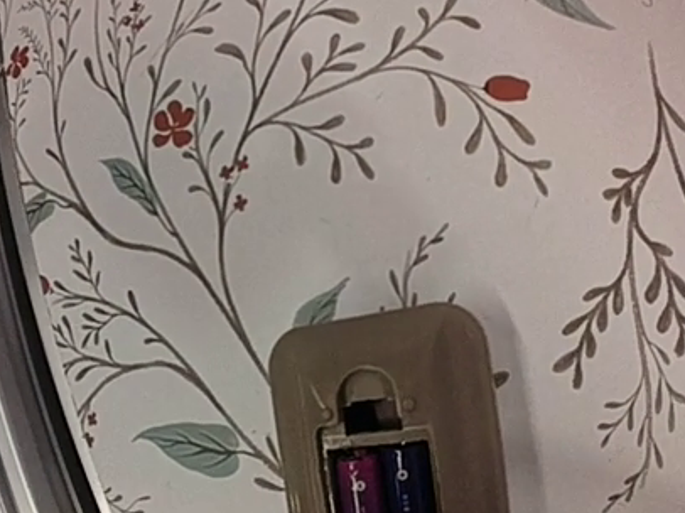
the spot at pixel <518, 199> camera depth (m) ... 0.132
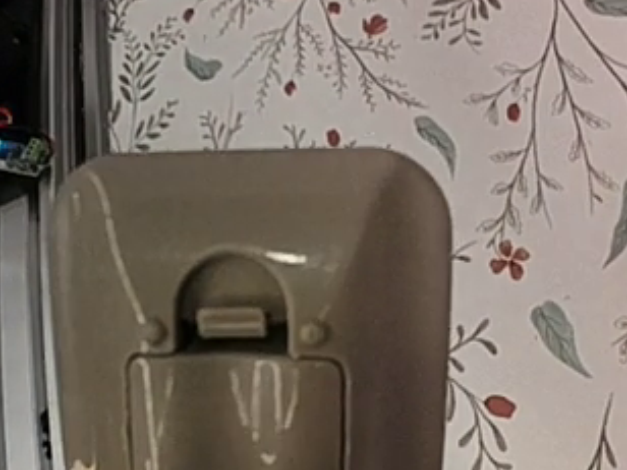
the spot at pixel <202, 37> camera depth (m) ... 0.346
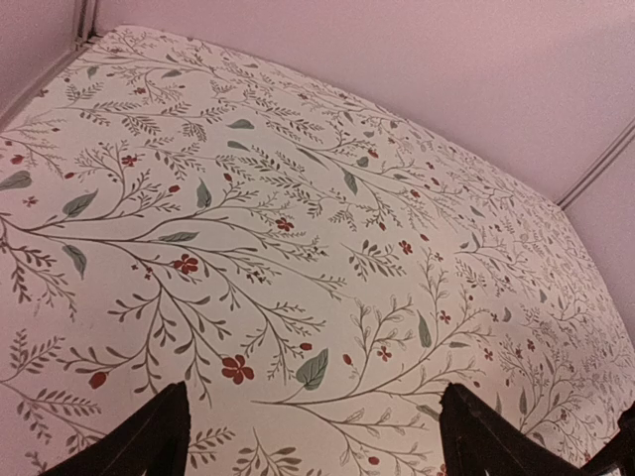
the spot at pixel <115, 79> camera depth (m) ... 0.296
